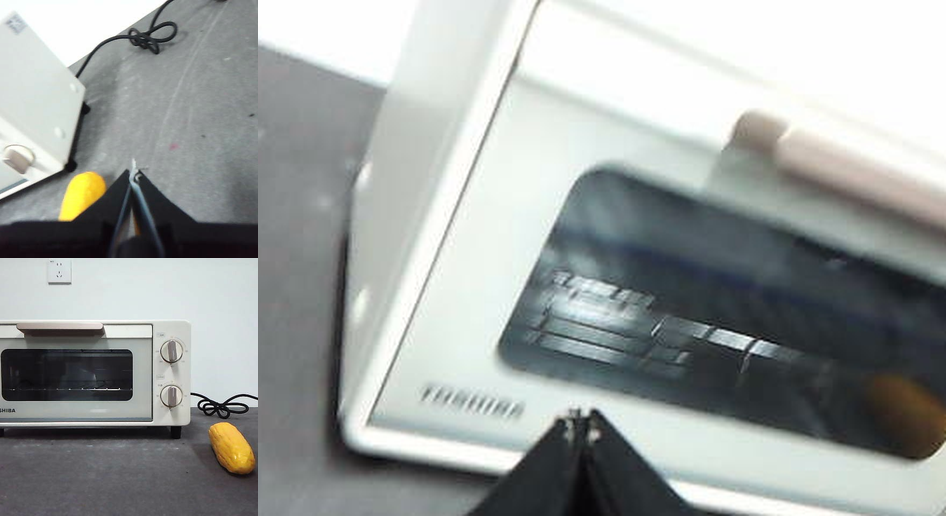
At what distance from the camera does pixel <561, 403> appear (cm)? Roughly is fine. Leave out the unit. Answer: 30
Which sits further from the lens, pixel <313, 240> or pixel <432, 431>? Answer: pixel <313, 240>
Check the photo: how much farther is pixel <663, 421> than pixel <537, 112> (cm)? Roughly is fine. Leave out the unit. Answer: 9
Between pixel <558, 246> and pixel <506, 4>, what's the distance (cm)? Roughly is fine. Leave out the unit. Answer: 8
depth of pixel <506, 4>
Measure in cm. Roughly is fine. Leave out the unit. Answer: 23
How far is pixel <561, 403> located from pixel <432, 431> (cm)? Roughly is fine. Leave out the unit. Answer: 5
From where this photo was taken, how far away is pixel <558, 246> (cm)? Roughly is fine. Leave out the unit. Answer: 26
